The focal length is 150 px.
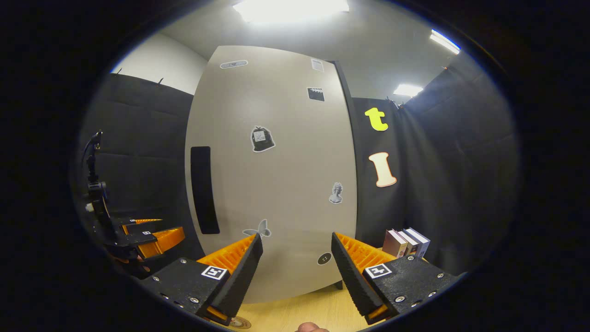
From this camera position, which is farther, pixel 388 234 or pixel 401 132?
pixel 401 132

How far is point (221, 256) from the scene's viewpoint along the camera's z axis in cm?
8.8

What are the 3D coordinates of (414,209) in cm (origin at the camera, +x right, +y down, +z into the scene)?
(87.2, 33.0, 79.2)

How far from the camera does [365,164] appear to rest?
1035 millimetres

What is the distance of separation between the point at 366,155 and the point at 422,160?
478mm

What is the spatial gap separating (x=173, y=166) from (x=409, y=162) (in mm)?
1759

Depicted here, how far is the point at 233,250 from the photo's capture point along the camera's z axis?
0.102 metres

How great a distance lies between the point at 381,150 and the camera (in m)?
1.041

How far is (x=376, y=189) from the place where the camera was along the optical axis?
3.100ft

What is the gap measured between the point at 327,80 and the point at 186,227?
1143 mm

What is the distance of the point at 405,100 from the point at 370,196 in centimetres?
124.4

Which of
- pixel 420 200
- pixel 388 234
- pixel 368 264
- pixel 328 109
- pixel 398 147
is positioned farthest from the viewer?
pixel 398 147

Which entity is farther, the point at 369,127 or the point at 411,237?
the point at 369,127

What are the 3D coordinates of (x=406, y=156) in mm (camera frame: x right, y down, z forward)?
(896, -124, 951)

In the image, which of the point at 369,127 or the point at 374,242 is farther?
the point at 369,127

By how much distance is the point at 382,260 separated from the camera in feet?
0.241

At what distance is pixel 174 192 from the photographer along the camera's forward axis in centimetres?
72.8

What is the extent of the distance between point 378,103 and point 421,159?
78.1 centimetres

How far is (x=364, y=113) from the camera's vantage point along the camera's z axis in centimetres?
117.4

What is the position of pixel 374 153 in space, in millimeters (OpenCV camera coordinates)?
(618, -141, 1047)

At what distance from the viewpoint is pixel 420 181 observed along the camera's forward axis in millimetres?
795

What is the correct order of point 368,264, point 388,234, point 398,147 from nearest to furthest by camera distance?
point 368,264 < point 388,234 < point 398,147

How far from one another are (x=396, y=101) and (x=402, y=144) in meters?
0.644
